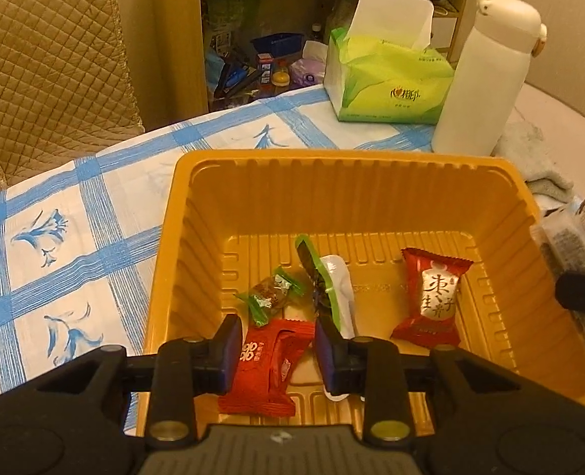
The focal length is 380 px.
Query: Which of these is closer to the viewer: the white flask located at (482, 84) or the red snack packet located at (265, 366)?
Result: The red snack packet
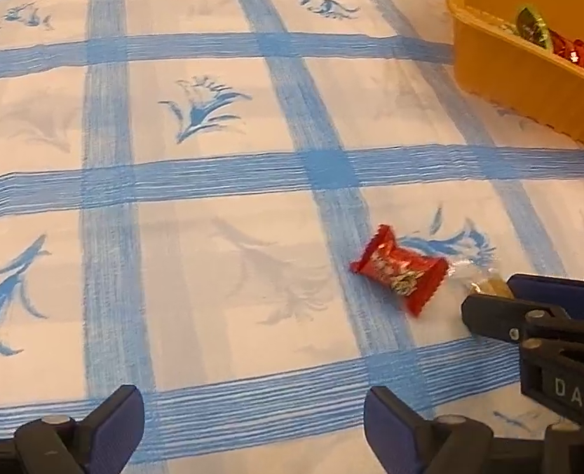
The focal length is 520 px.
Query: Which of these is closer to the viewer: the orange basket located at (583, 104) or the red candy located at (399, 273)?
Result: The red candy
